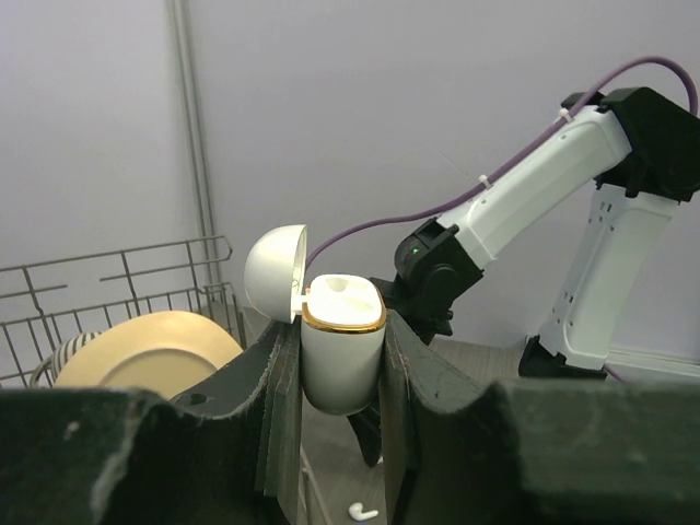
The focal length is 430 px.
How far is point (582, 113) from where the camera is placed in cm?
40.0

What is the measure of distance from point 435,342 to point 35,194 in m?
0.72

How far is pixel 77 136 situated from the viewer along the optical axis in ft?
2.34

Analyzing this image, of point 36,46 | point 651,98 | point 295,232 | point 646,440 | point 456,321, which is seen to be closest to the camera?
point 646,440

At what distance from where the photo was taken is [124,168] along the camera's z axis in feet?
2.63

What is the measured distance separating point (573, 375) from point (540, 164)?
0.771 ft

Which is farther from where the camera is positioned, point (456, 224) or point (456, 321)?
point (456, 321)

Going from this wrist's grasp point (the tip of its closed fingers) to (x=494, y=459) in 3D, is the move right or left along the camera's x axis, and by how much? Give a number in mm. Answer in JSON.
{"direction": "right", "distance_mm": 17}

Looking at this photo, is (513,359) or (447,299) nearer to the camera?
(447,299)

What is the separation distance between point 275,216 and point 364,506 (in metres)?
0.62

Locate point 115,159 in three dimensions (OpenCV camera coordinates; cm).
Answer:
(-43.3, -19.5, 78.3)

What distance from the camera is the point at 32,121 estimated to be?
648 mm

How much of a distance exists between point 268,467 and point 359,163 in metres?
0.79

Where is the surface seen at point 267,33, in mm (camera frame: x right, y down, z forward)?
(-161, -444, 817)

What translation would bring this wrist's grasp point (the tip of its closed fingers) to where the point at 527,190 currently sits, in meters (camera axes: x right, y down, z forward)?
(0.167, -0.087, 0.249)

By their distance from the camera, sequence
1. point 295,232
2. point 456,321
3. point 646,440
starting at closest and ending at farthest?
point 646,440, point 295,232, point 456,321

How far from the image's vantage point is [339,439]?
0.58 meters

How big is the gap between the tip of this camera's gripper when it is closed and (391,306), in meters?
0.27

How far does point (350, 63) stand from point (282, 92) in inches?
5.95

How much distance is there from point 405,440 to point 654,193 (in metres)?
0.44

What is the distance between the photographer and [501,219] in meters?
0.40

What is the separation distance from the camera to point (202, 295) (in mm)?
1037

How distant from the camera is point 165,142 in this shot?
88.3cm

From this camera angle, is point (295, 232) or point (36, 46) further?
point (36, 46)

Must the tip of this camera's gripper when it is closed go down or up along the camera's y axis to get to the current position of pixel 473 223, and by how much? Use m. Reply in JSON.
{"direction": "up", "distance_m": 0.057}

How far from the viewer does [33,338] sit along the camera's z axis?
0.59 m

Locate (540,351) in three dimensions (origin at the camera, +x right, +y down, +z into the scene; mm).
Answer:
(220, 100, 495)
